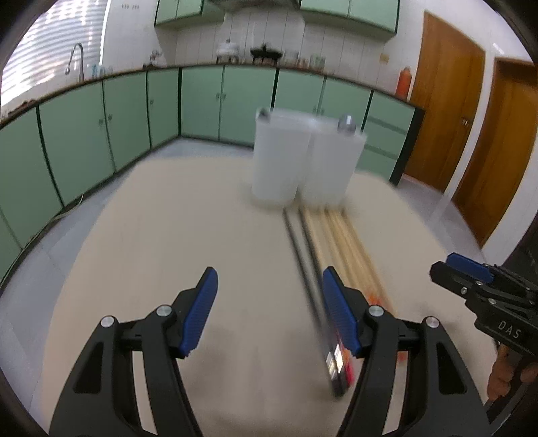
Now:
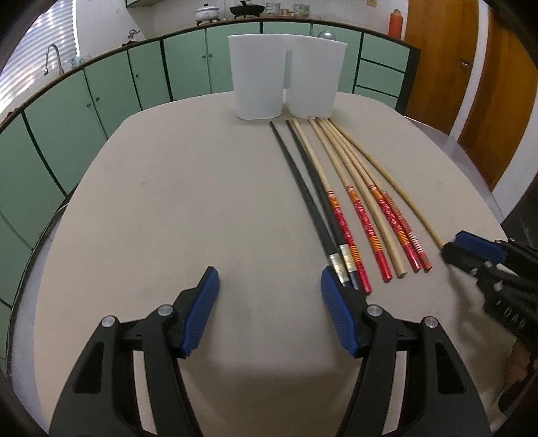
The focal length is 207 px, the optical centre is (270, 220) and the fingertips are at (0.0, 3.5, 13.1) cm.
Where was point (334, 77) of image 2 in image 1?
[349, 169]
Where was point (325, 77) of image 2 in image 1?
[342, 167]
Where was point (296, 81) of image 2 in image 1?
[313, 168]
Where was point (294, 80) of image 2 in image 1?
[311, 167]
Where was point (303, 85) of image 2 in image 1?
[318, 173]
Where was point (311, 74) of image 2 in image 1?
[328, 166]
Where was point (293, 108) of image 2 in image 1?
[306, 193]
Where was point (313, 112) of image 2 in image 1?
[324, 201]
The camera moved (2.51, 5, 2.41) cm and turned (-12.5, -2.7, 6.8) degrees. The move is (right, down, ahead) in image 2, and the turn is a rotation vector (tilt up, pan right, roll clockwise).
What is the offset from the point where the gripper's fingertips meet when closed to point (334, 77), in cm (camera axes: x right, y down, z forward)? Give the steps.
Same point in image 1: (349, 169)
Lens distortion: too large to triangulate
Estimated depth ≈ 21.7 cm
Right of the camera ≈ 8.4 cm
Down from the camera ≈ -18.9 cm
Offset = (right, down, depth) − fingertips = (8.4, -18.9, 21.7) − (0.0, 3.5, 13.1) = (8.4, -22.4, 8.6) cm
Is that point where the fingertips would close? no
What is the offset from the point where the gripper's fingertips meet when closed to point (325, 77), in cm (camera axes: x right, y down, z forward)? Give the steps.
Same point in image 1: (342, 167)
Lens distortion: too large to triangulate
Estimated depth ≈ 21.5 cm
Right of the camera ≈ 7.2 cm
Down from the camera ≈ -18.7 cm
Offset = (right, down, depth) − fingertips = (7.2, -18.7, 21.5) − (0.0, 3.5, 13.1) = (7.2, -22.2, 8.4) cm
Is that point where the fingertips would close? no
